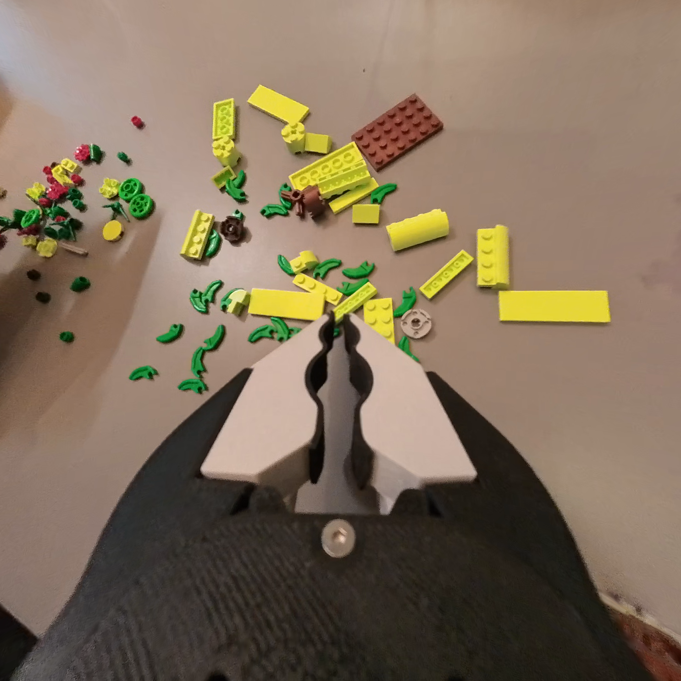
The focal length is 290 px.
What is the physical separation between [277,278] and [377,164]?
0.311 feet

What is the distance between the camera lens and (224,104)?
0.212 metres

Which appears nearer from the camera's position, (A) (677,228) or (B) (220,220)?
(A) (677,228)

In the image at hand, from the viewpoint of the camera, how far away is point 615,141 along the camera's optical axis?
0.512 feet

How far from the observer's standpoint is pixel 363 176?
172 mm

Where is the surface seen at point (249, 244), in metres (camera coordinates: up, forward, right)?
(0.064, 0.190, -0.061)

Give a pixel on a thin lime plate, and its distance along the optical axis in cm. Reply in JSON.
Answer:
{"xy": [356, 298], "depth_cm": 16.4}

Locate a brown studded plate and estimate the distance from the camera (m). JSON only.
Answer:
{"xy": [398, 136], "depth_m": 0.180}

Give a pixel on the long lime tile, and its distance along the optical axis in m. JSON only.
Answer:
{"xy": [552, 305], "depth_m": 0.144}

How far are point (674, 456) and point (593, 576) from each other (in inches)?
2.48

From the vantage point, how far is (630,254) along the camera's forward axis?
144mm

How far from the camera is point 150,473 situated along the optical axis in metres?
0.064

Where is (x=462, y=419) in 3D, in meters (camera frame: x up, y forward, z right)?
(-0.021, 0.077, 0.033)

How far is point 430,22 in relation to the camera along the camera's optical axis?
195 millimetres

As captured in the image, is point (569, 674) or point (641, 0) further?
point (641, 0)

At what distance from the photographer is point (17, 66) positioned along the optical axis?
0.277 m

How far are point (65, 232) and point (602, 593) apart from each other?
385mm

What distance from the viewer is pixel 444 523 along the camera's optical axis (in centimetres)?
5.2

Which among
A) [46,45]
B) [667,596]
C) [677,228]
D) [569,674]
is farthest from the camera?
[46,45]

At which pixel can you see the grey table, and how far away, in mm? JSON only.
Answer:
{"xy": [516, 405], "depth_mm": 142}

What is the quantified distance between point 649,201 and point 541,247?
56mm
